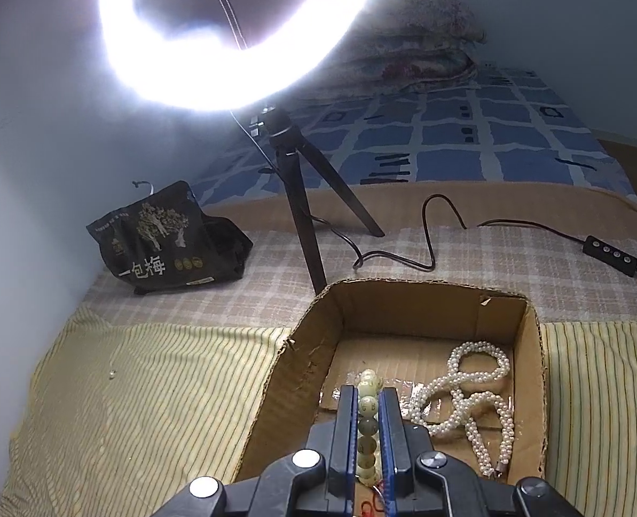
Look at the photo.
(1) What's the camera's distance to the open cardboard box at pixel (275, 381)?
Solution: 21.7 centimeters
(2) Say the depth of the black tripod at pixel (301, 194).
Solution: 32.4 centimeters
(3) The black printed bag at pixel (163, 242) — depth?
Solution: 40.6 centimeters
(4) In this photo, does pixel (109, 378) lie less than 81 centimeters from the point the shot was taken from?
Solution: Yes
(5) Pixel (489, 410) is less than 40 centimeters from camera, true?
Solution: Yes
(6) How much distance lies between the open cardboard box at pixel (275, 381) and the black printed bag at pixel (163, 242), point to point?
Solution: 28.1 centimeters
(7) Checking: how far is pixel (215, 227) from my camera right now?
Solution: 38.6 centimeters
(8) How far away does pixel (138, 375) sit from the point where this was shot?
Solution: 34.8 centimeters
